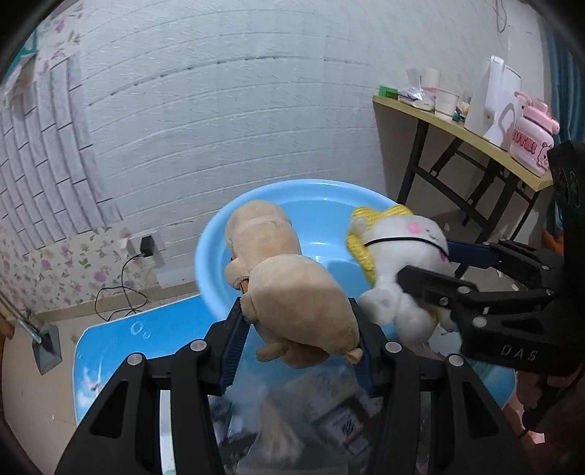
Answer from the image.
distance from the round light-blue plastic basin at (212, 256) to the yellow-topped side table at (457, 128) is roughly 0.569 meters
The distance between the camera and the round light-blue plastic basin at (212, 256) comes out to 0.209 meters.
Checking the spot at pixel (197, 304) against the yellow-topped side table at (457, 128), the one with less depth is the spot at pixel (197, 304).
